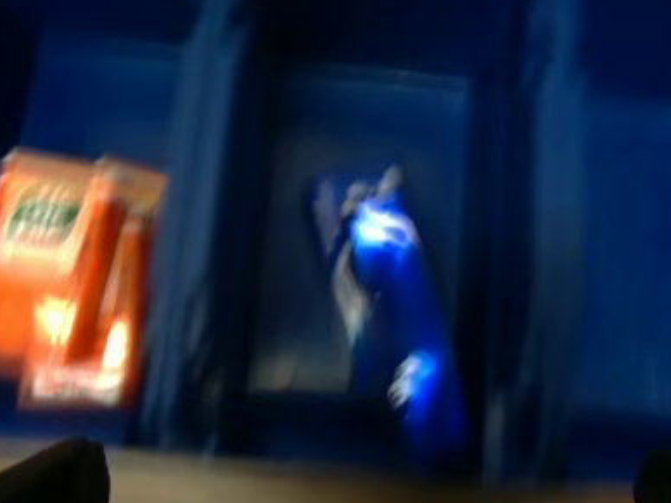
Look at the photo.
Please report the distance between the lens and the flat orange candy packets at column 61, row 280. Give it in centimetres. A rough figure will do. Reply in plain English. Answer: The flat orange candy packets at column 61, row 280 lies at roughly 18 cm from the camera.
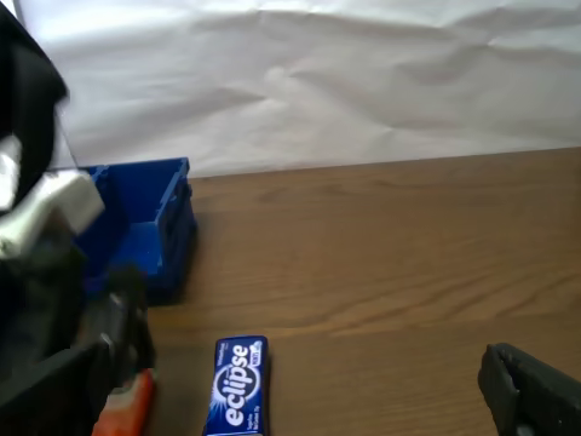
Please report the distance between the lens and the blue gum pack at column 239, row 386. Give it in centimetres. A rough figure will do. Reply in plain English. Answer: The blue gum pack at column 239, row 386 lies at roughly 25 cm from the camera.
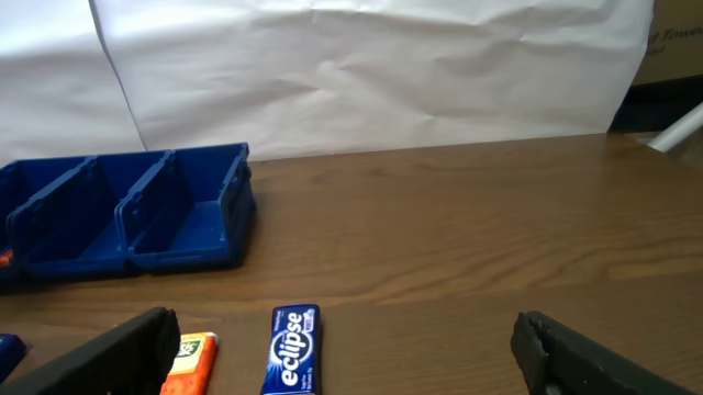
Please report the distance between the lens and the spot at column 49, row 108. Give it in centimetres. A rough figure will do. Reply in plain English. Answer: The spot at column 49, row 108 lies at roughly 54 cm from the camera.
